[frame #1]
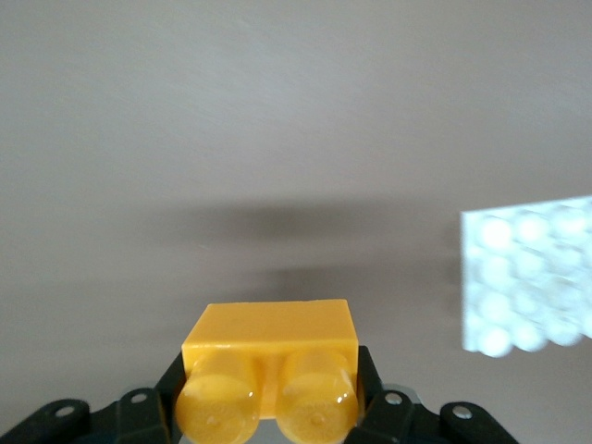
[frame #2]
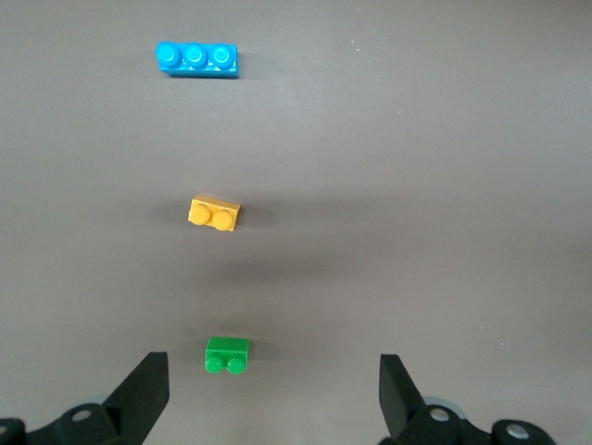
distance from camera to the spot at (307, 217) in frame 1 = 28.5 cm.
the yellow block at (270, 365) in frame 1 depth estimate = 12.0 cm.
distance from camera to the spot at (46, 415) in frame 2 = 58.7 cm.
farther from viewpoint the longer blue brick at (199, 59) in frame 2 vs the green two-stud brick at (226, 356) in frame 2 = The green two-stud brick.
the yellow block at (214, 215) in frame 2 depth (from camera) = 47.6 cm.
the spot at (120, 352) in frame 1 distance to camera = 29.5 cm.
